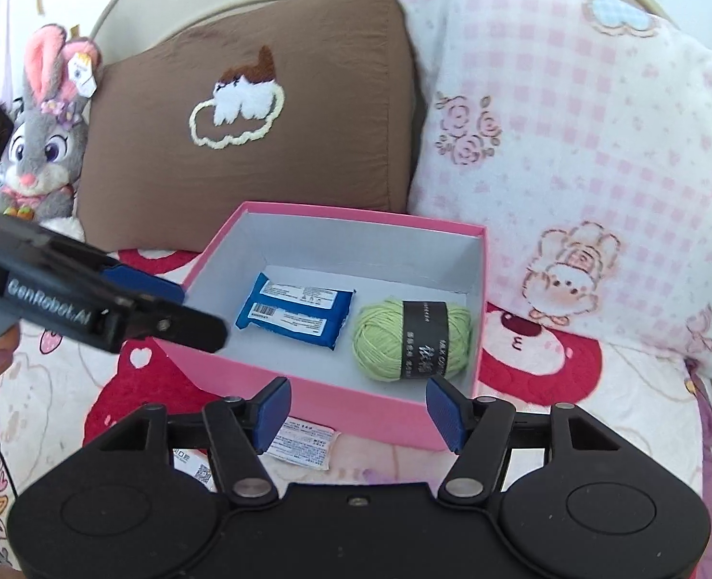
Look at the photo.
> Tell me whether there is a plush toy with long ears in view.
Yes, at the left.
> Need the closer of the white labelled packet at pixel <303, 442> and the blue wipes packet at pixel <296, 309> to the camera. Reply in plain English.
Between the white labelled packet at pixel <303, 442> and the blue wipes packet at pixel <296, 309>, the one that comes first in depth is the white labelled packet.
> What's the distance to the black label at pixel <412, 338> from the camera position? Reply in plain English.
In this image, the depth of the black label at pixel <412, 338> is roughly 31.8 cm.
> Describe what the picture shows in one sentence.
An open pink box holding a blue packet and a ball of green yarn sits on a bed in front of two pillows, with black gripper parts in the foreground.
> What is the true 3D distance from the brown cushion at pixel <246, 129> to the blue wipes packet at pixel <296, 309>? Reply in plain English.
Straight-line distance, the brown cushion at pixel <246, 129> to the blue wipes packet at pixel <296, 309>: 22.3 cm.
